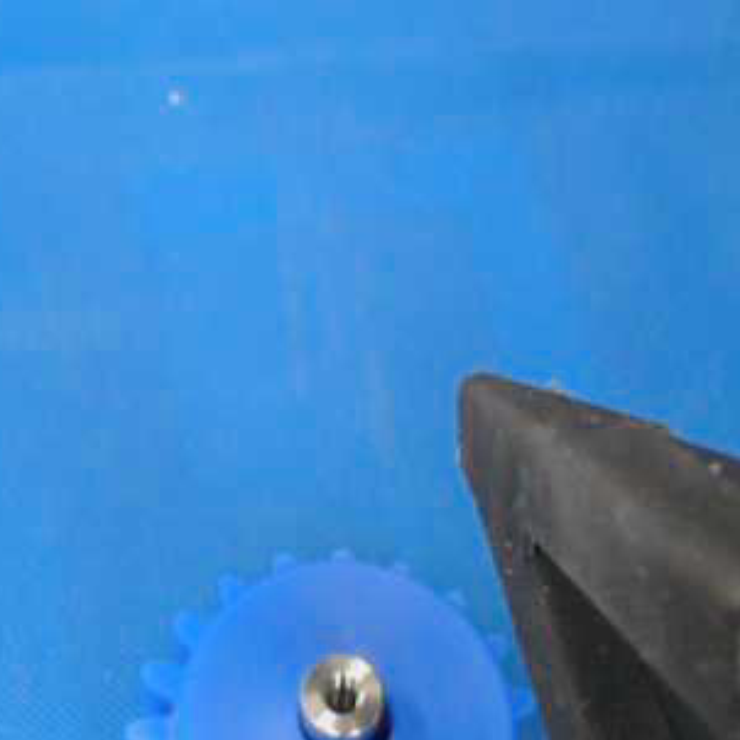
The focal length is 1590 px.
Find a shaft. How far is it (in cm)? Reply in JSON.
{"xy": [341, 699], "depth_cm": 22.2}
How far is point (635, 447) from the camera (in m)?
0.126
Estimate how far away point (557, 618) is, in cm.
13.0
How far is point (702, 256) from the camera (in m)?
0.321
